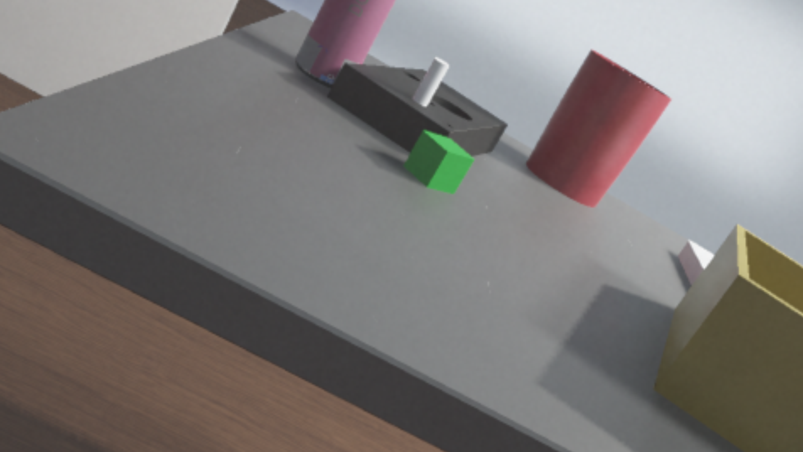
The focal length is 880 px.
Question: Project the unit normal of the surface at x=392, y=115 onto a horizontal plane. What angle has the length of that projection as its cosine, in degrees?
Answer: 0

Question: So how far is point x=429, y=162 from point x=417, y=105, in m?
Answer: 0.091

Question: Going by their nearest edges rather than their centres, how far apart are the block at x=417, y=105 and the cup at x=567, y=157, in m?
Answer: 0.048

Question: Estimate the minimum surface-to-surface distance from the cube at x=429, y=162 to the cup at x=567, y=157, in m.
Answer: 0.239

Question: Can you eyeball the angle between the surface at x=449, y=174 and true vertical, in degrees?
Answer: 0

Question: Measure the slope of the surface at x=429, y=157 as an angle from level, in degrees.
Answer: 90

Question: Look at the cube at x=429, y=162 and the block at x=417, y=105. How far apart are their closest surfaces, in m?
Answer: 0.019

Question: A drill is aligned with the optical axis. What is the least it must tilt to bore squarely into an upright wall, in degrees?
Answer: 18

